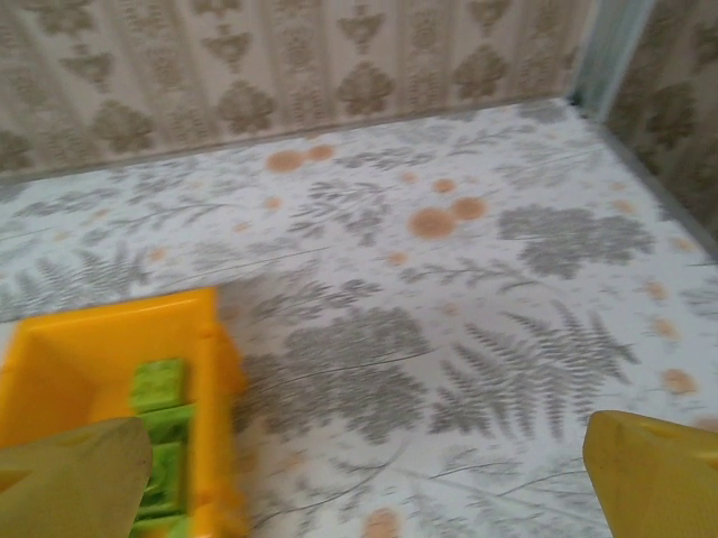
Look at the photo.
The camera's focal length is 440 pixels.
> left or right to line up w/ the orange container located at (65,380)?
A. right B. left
B.
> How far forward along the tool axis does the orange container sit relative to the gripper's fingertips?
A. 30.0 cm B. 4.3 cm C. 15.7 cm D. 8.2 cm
C.
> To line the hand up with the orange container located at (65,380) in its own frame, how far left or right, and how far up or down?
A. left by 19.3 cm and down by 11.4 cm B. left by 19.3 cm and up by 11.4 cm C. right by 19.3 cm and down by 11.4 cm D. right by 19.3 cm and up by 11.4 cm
A.
